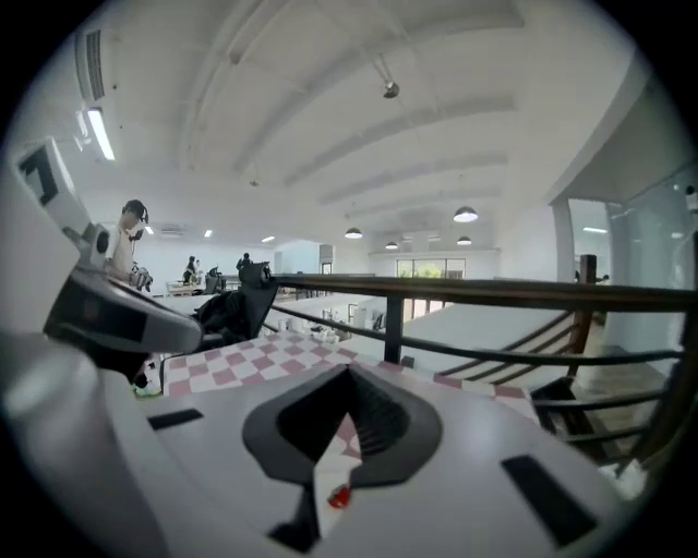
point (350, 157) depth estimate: 9.2 ft
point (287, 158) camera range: 8.8 ft
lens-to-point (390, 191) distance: 12.4 ft
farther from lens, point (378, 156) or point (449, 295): point (378, 156)
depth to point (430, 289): 1.6 ft
